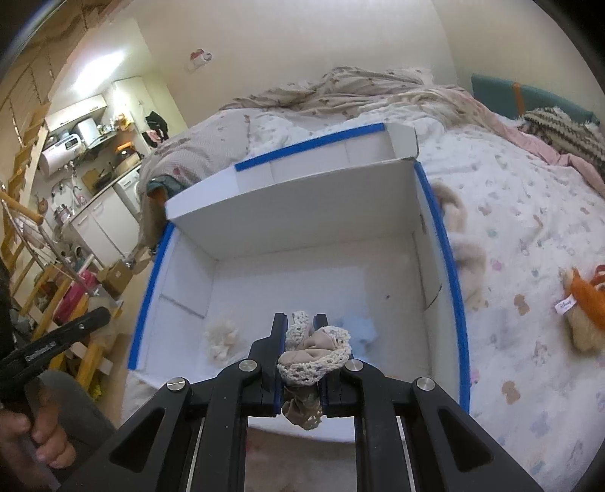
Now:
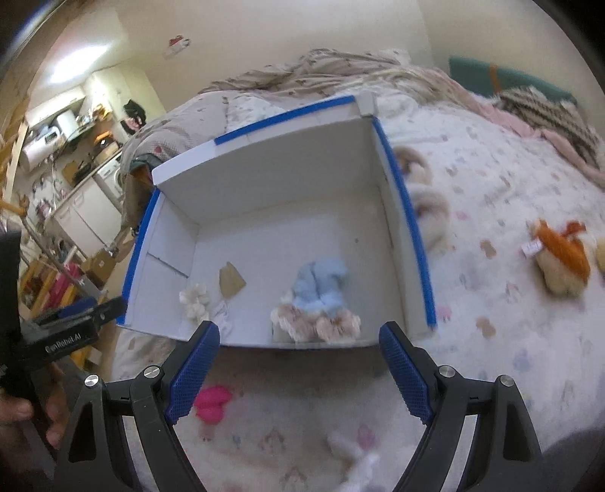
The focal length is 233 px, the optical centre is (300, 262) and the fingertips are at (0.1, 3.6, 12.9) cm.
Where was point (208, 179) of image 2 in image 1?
[229, 218]
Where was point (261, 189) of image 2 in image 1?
[287, 231]
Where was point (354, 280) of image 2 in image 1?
[383, 342]
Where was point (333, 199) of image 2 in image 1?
[363, 246]
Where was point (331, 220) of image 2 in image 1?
[360, 272]
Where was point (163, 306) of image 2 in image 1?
[177, 349]
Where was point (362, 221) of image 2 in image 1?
[393, 274]
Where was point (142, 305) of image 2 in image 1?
[154, 348]
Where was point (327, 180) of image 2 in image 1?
[359, 225]
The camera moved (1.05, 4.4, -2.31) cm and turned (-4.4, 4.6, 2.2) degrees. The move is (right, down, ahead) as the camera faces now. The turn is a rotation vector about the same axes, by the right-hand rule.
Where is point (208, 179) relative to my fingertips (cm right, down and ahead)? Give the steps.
Same point in image 1: (229, 218)
Lens distortion: too large to triangulate
Estimated depth: about 30.2 cm
Right of the camera: about -13.3 cm
Down from the camera: about -12.0 cm
Offset = (right, down, depth) - fingertips = (-13.3, -12.0, 30.2) - (0.1, 3.6, 12.9) = (-13.4, -15.6, 17.3) cm
Between the fingers? no
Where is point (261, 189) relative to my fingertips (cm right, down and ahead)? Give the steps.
Same point in image 1: (287, 231)
Lens distortion: too large to triangulate
Estimated depth: about 32.6 cm
Right of the camera: about -5.7 cm
Down from the camera: about -10.8 cm
Offset = (right, down, depth) - fingertips = (-5.7, -10.8, 32.6) - (0.1, 3.6, 12.9) = (-5.8, -14.4, 19.7) cm
Between the fingers? no
